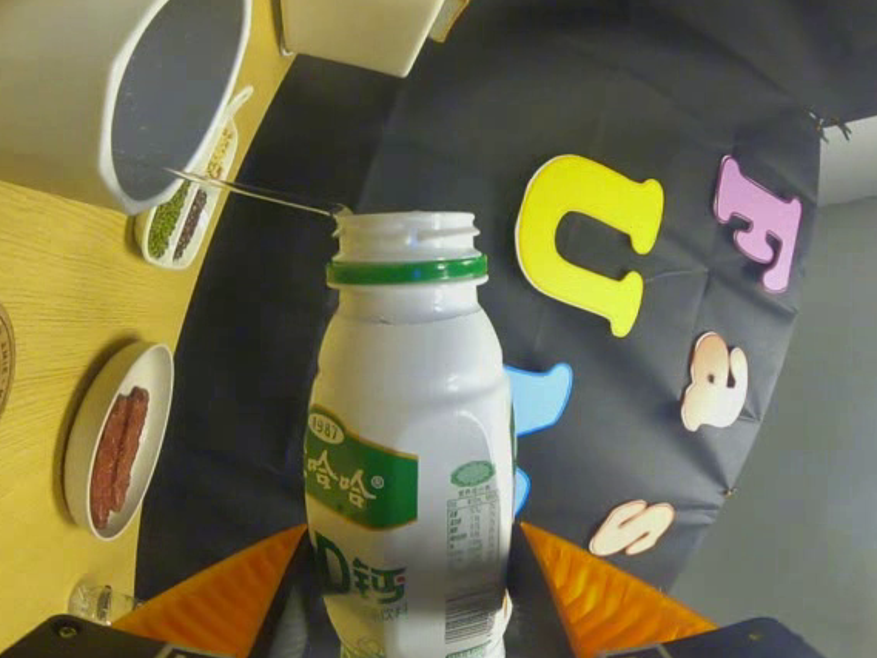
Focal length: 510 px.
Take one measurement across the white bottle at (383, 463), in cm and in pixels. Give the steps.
Actual span: about 4.8 cm
Opposite edges: (305, 463), (512, 463)
Span in pixels = 512 - 305 = 207 px
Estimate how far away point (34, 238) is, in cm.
22.1
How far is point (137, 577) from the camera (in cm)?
75.2
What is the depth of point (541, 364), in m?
0.899
